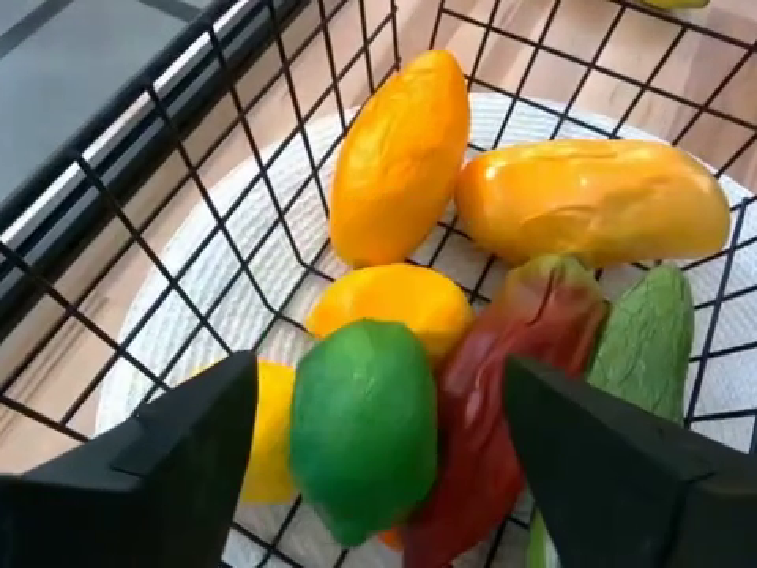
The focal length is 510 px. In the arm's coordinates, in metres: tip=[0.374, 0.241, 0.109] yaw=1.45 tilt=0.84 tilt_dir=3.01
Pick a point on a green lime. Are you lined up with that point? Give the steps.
Green lime: pixel (365, 425)
Where the gripper would land if lowered vertically: (377, 427)
Error right in the image ≈ -0.004 m
Error up in the image ≈ 0.001 m
Image right, in the arm's axes = (cos(yaw), sin(yaw)) = (cos(1.45), sin(1.45)) = (0.121, 0.993)
Image up, in the arm's axes = (-sin(yaw), cos(yaw)) = (-0.993, 0.121)
Move = error right × image right + error up × image up = -0.004 × (0.121, 0.993) + 0.001 × (-0.993, 0.121) = (-0.001, -0.004) m
Goal = tip + move = (0.374, 0.241) + (-0.001, -0.004) = (0.373, 0.237) m
Length of the move = √((-0.001)² + (-0.004)²) = 0.004 m
Lined up (within 0.02 m)? 0.004 < 0.02, so yes
